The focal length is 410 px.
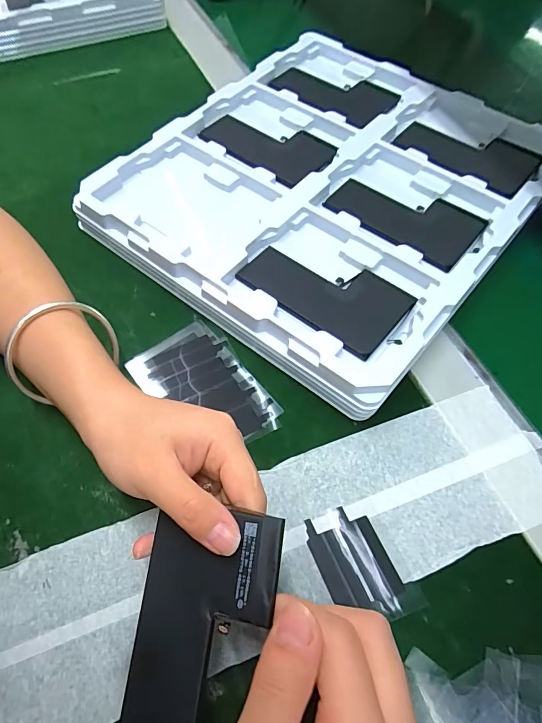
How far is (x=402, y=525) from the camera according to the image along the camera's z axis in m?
0.24

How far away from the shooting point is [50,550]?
206 millimetres

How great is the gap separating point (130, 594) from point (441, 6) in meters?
1.17

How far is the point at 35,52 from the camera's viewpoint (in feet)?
1.62

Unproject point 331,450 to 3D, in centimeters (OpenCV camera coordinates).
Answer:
(3.5, 6.1, 26.4)

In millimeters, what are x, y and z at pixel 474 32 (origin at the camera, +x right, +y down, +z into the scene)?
(397, -653, 1013)

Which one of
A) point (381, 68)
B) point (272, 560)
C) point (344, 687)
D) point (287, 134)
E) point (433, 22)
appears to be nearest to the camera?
point (344, 687)

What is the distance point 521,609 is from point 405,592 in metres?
0.06

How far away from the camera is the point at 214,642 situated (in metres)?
0.20

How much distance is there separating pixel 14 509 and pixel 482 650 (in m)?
0.27

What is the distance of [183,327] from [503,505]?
0.24 meters

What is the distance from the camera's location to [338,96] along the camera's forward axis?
0.45 m

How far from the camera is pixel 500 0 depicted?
0.95 m

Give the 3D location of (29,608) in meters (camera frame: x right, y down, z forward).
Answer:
(-0.131, 0.135, 0.189)

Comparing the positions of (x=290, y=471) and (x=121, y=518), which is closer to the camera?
(x=121, y=518)

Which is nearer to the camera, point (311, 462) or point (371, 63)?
point (311, 462)

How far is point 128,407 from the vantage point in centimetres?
19.6

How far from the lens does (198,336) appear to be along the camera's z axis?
0.30 m

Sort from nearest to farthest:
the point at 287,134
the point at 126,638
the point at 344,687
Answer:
the point at 344,687, the point at 126,638, the point at 287,134

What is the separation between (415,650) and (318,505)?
8.7 cm

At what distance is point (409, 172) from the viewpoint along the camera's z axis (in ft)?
1.25

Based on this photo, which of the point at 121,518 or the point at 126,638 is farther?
the point at 121,518

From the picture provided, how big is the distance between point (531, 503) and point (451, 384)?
86mm
